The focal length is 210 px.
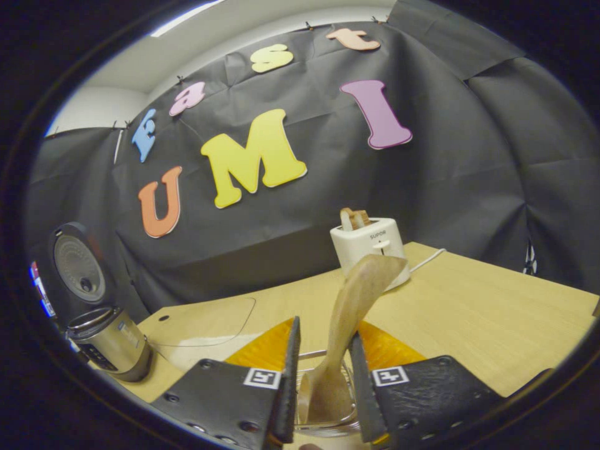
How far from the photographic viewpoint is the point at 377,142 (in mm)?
518

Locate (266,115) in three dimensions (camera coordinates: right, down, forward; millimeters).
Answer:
(-132, -443, 610)

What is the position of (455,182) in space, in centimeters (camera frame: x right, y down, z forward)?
(49.5, -16.1, 48.1)

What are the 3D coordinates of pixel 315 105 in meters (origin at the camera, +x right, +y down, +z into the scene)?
(0.041, -0.463, 0.562)

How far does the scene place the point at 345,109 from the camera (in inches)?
20.84

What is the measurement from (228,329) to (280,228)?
38.2 cm

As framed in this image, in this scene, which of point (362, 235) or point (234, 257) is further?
point (234, 257)

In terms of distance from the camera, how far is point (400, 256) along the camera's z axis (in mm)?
378

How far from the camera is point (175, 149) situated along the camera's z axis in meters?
0.716

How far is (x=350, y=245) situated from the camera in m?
0.396

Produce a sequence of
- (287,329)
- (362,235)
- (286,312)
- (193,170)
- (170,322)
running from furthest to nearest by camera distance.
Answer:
(193,170) → (170,322) → (286,312) → (362,235) → (287,329)

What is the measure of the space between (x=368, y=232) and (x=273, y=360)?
0.337 metres

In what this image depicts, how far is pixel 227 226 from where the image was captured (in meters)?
0.671

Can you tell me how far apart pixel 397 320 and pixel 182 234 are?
31.16 inches

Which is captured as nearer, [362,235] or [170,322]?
[362,235]

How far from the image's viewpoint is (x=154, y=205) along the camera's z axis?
0.744 m

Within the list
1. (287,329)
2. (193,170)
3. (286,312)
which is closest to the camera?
(287,329)

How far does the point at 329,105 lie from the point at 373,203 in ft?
1.330

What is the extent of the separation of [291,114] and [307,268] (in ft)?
1.991

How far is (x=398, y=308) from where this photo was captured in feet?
1.023

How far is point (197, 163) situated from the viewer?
2.255ft

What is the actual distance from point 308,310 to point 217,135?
2.453 ft

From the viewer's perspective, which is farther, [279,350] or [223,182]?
[223,182]
